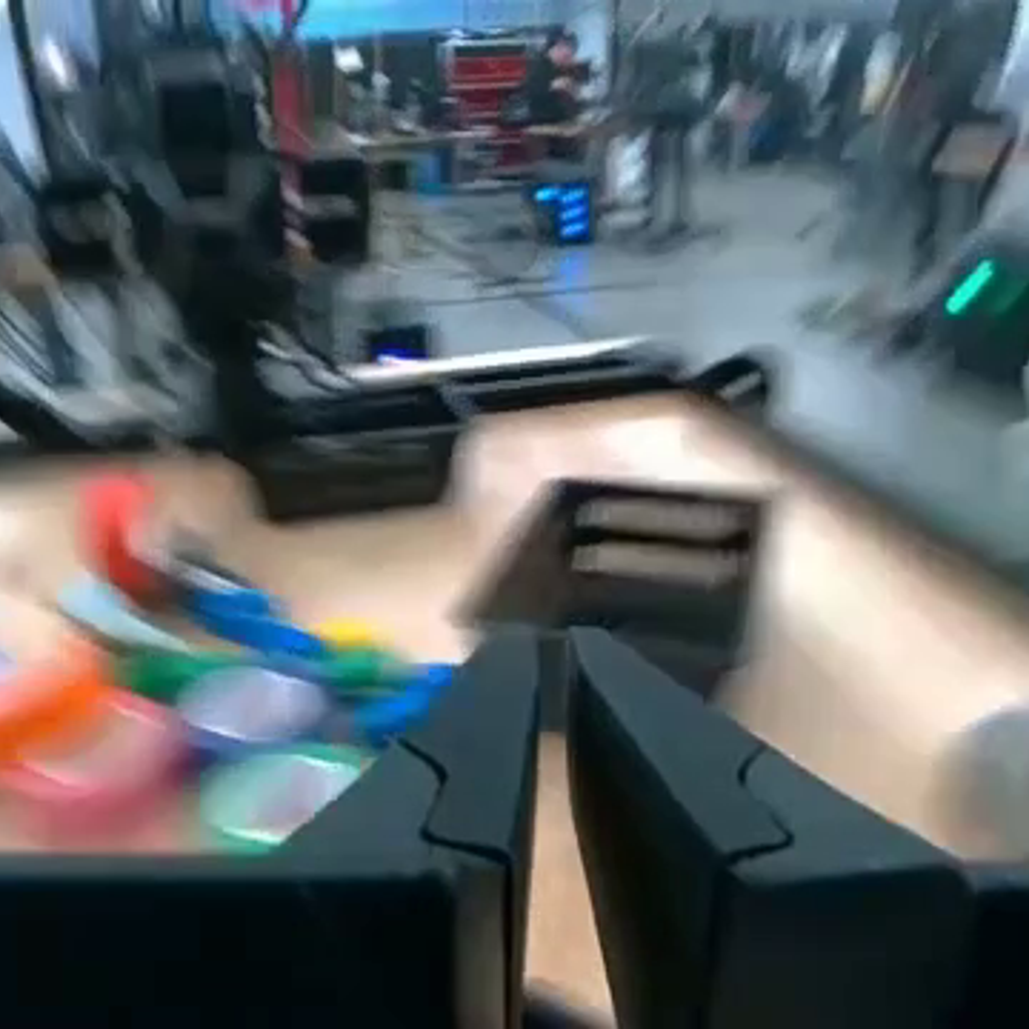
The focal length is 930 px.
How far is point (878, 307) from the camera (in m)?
3.906
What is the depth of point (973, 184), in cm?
359.1
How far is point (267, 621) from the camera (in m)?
0.442
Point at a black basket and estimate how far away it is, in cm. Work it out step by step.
Pixel: (364, 458)
Opposite edges: (247, 467), (460, 439)
Span in the image = sqrt((460 - 247)**2 + (467 - 439)**2) = 215 px
Real span ~ 13.1 cm
Distance = focal length * real span / span in the image = 930 * 13.1 / 215 = 56.7 cm
